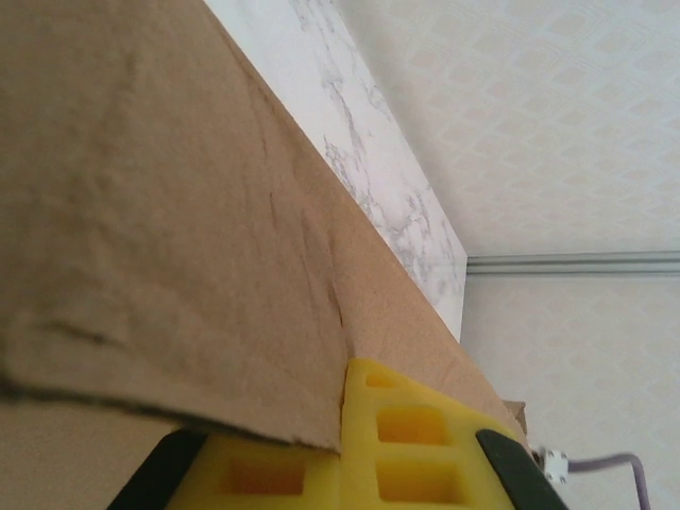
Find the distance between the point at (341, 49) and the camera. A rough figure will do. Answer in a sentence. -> Along the camera's viewing axis, the point at (341, 49) is 40 centimetres out.
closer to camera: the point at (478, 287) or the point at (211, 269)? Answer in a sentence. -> When the point at (478, 287) and the point at (211, 269) are compared by distance to the camera, the closer is the point at (211, 269).
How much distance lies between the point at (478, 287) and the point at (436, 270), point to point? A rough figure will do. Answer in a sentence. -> A string stretched from the point at (478, 287) to the point at (436, 270) would measure 25 centimetres.
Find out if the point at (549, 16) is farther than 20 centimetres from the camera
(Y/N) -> Y
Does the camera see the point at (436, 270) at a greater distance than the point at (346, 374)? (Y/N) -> Y
